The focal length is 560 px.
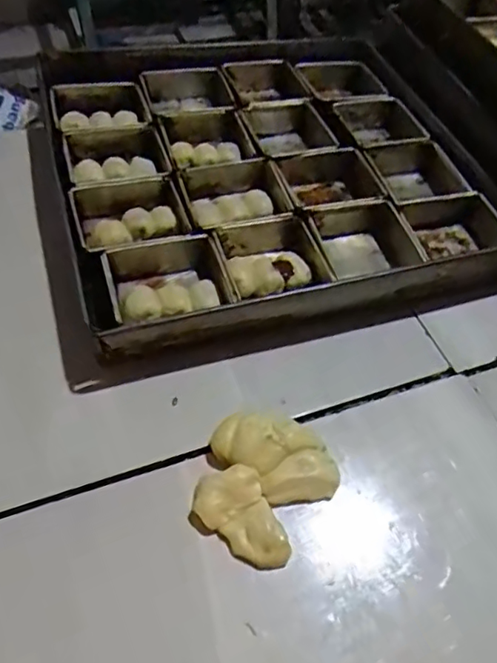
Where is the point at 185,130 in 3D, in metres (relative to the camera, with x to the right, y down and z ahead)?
(-0.079, -0.255, 0.717)

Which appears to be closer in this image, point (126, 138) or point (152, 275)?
point (152, 275)

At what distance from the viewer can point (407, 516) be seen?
1.651 feet

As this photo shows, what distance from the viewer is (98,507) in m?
0.454

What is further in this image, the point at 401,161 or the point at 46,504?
the point at 401,161

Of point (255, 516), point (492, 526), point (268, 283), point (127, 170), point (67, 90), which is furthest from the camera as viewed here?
point (67, 90)

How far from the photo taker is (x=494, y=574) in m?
0.475

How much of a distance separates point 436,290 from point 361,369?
0.420 ft

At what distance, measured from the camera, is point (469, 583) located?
1.572ft

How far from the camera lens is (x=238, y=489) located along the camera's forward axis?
436mm

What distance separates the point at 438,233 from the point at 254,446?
36.2 centimetres

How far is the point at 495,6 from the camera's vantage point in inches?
30.61

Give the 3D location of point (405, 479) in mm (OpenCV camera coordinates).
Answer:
(145, 137, 507)

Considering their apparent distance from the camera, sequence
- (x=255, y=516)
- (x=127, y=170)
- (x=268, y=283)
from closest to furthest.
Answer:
(x=255, y=516)
(x=268, y=283)
(x=127, y=170)

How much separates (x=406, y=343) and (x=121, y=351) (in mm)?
279

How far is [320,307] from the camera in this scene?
54.0 centimetres

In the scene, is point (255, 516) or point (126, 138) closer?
point (255, 516)

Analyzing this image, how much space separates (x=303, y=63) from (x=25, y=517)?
702 mm

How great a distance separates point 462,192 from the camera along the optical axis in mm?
638

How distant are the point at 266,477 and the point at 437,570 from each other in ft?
0.615

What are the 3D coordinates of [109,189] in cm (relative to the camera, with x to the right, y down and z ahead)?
(-15.1, -15.4, 61.4)

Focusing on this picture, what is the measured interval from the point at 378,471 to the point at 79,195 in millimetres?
417

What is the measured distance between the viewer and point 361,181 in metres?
0.709
